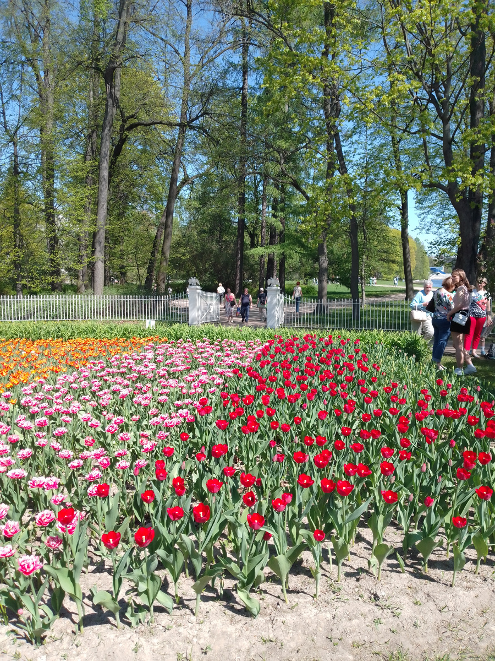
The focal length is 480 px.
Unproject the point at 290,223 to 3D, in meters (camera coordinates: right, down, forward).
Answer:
(2.56, -6.42, 28.73)

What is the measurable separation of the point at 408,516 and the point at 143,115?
77.3ft

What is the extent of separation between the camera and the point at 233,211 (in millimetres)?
26172

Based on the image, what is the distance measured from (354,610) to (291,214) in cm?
2707

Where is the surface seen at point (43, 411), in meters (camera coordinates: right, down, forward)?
(-1.81, 0.71, 4.24)

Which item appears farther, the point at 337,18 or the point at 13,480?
the point at 337,18

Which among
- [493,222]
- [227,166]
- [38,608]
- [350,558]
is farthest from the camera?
[227,166]

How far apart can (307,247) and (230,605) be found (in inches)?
1075

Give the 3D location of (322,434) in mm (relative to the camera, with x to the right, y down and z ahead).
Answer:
(575, 800, 3697)

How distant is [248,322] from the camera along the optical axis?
59.6 feet

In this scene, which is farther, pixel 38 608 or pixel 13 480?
pixel 13 480

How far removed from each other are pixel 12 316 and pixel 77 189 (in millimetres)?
6760

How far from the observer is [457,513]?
113 inches

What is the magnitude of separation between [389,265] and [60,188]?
109 feet

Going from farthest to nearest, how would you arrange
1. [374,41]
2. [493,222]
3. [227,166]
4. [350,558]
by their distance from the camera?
[227,166], [374,41], [493,222], [350,558]

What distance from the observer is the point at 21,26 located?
22375 mm

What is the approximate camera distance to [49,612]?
7.16 feet

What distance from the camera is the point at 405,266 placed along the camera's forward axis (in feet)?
83.0

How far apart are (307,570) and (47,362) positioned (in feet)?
17.6

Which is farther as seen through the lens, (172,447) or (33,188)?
(33,188)

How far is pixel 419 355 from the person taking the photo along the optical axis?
8.62 metres

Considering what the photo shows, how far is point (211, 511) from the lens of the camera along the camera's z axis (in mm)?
2660

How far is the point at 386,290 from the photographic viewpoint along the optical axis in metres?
51.5
